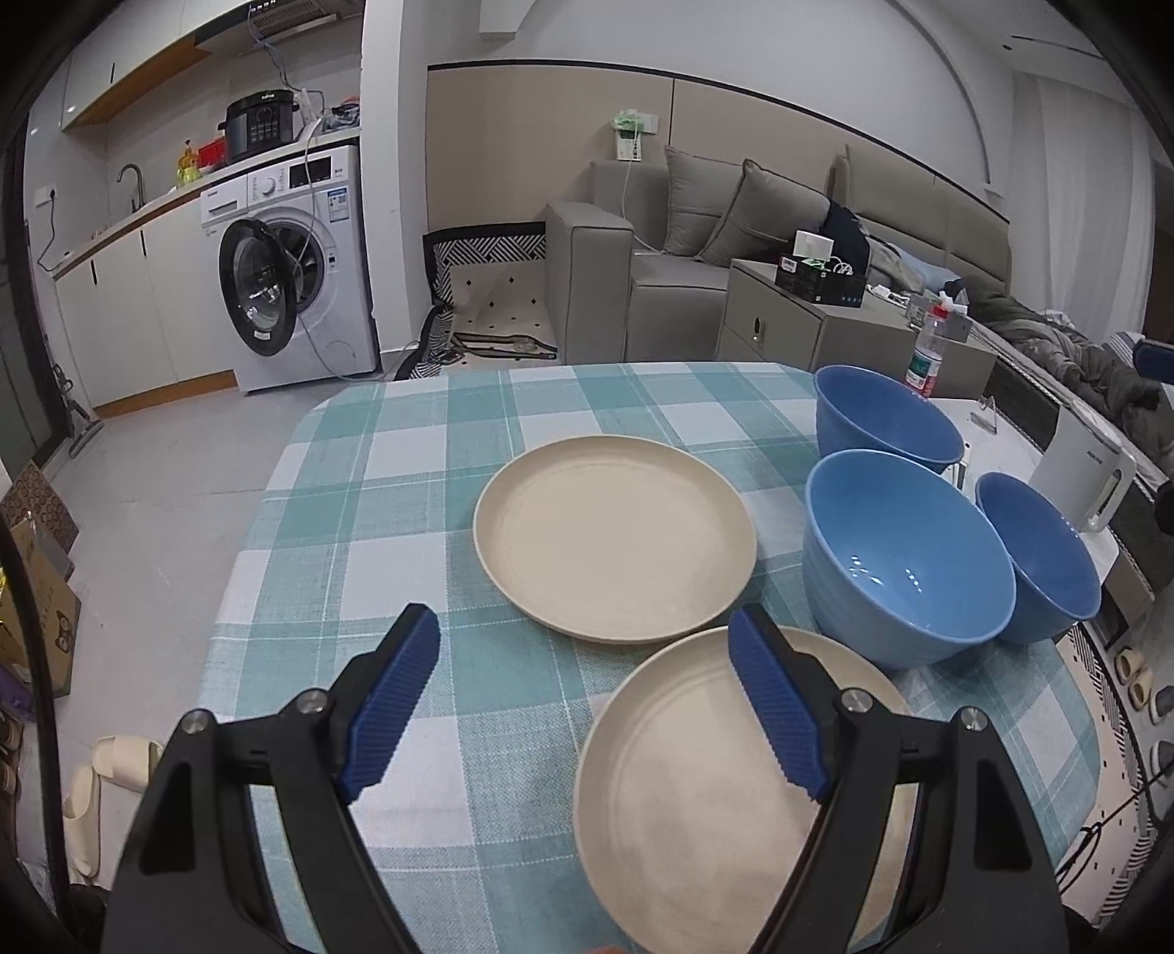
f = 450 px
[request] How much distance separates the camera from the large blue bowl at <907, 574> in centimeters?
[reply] 27.6
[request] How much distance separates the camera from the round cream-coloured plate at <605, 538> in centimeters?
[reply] 33.0
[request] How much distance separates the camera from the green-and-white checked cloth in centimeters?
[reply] 32.9
